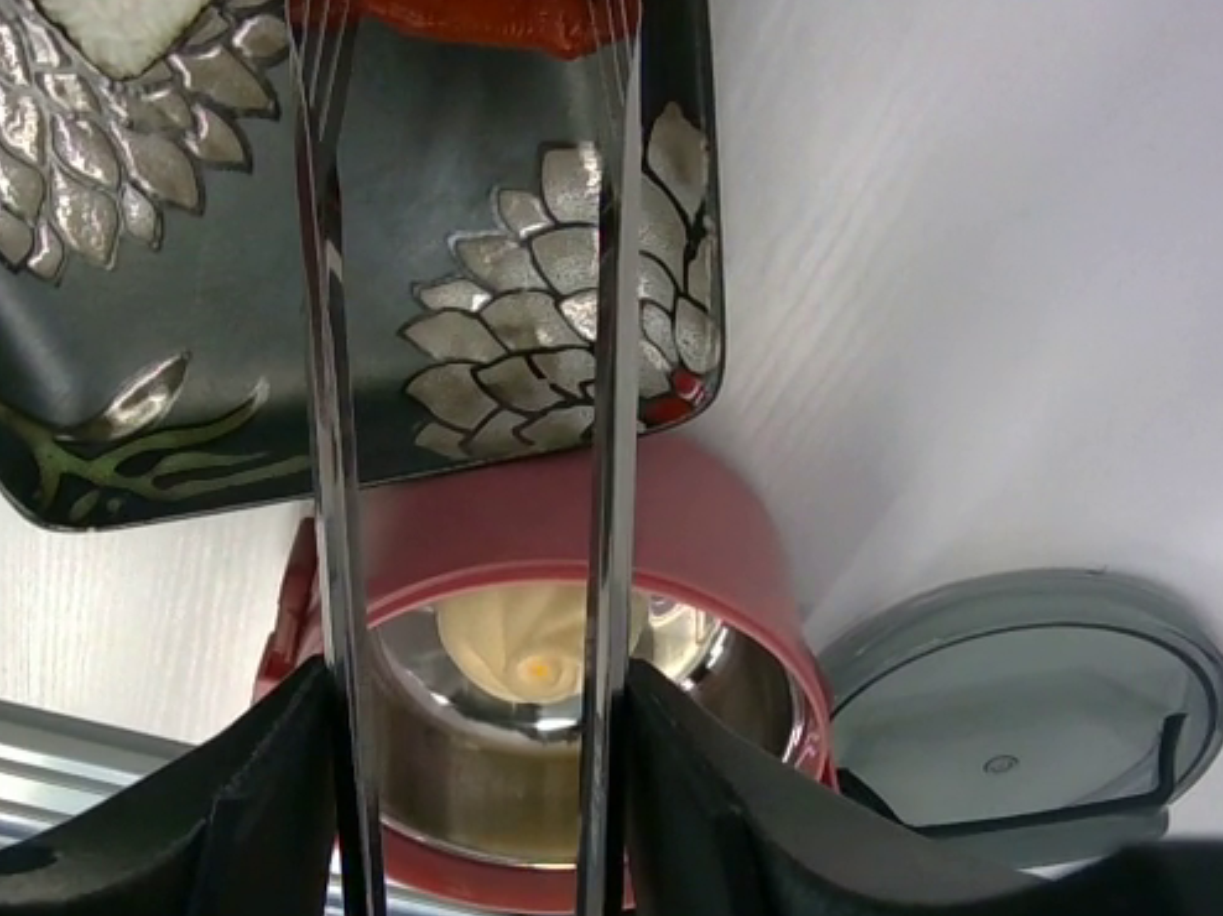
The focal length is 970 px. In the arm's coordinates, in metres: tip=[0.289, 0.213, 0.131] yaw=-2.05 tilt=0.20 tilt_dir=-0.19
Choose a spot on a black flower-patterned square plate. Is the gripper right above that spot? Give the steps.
Black flower-patterned square plate: at (40, 164)
Where the gripper would land: (506, 345)
Gap right in the image ~ -0.104 m
Gap up in the image ~ 0.043 m
Image right, in the arm's axes = (cos(yaw), sin(yaw)) = (cos(-2.05), sin(-2.05)) = (-0.461, -0.887)
Image up, in the arm's axes = (-sin(yaw), cos(yaw)) = (0.887, -0.461)
Move = gap right * image right + gap up * image up = -0.104 * (-0.461, -0.887) + 0.043 * (0.887, -0.461) = (0.086, 0.072) m
Goal = tip + move = (0.289, 0.213) + (0.086, 0.072) = (0.375, 0.285) m
Distance to move = sqrt(0.086**2 + 0.072**2) = 0.112 m
Lined up (within 0.02 m)? 0.112 >= 0.02, so no
